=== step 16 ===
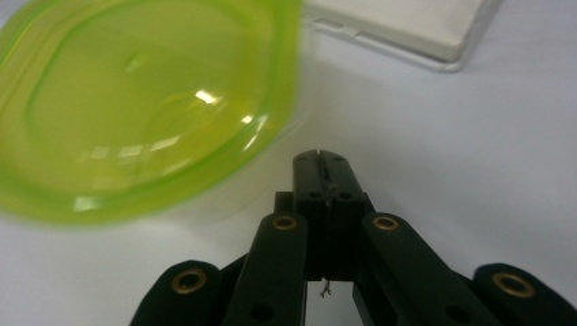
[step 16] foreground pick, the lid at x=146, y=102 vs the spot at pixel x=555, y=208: the spot at pixel x=555, y=208
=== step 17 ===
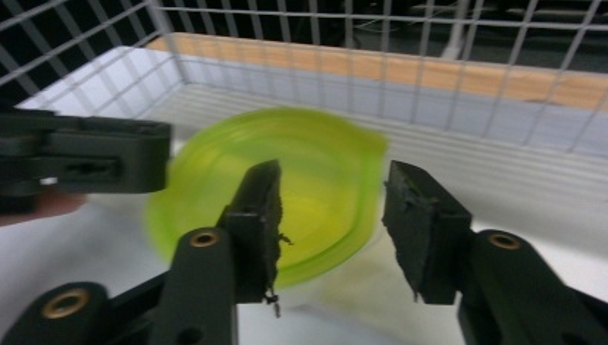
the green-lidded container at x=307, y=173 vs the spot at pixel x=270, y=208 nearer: the spot at pixel x=270, y=208
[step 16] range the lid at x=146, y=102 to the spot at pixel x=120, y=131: 21 mm
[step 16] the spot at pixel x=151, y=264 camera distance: 122 mm
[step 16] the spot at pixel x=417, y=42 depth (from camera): 146 mm
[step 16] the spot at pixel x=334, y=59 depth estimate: 160 mm
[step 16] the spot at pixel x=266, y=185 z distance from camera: 132 mm
